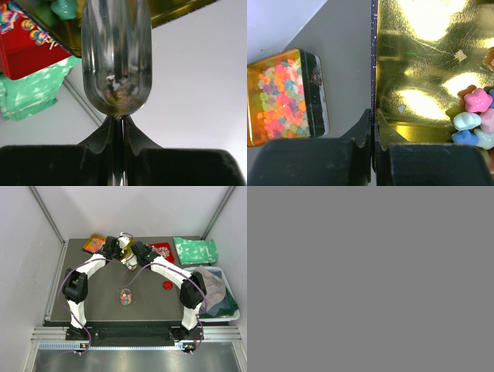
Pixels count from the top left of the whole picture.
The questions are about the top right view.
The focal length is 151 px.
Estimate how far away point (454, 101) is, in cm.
17.2
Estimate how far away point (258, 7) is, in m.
0.260
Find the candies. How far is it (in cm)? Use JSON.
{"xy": [477, 100], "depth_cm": 16.6}
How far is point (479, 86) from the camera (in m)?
0.171
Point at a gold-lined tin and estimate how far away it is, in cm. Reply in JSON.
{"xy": [421, 58], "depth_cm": 16.1}
